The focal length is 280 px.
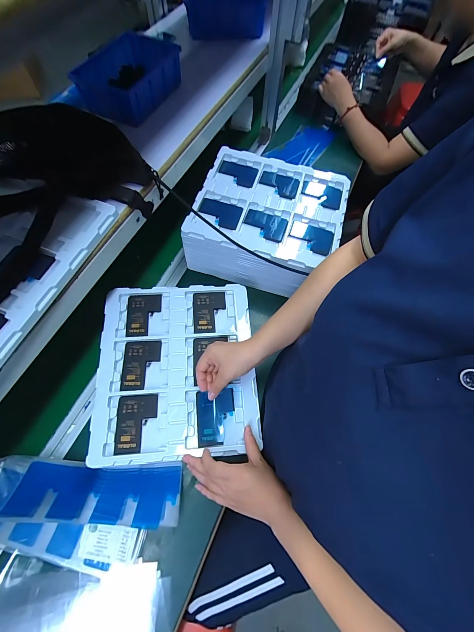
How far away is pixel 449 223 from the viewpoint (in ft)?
0.633

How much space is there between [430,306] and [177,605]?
0.558m

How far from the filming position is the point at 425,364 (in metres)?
0.171

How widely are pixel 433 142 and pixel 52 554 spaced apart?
127.2 centimetres

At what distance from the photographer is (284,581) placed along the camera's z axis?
410 mm

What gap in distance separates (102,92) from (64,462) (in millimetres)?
664

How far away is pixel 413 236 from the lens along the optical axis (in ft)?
0.709

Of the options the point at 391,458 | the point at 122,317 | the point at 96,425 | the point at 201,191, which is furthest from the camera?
the point at 201,191

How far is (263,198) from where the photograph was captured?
2.015 ft

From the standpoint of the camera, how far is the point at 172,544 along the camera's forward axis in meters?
0.462

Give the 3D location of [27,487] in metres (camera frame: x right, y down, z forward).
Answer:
(-0.326, 0.266, 0.433)

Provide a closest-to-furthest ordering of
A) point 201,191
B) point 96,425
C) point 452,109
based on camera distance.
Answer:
point 96,425 < point 201,191 < point 452,109

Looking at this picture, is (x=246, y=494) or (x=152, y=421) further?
(x=152, y=421)

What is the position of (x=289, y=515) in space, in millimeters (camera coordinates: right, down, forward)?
(70, 268, 373)

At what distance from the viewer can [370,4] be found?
1082mm

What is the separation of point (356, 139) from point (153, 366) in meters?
0.898

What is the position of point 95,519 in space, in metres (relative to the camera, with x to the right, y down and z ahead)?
(-0.211, 0.304, 0.417)

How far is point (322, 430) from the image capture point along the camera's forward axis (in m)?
0.232

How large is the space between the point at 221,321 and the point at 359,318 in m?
0.358

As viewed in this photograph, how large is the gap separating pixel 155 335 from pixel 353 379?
1.316 feet

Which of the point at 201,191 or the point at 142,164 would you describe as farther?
the point at 201,191

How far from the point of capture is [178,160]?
0.536 metres
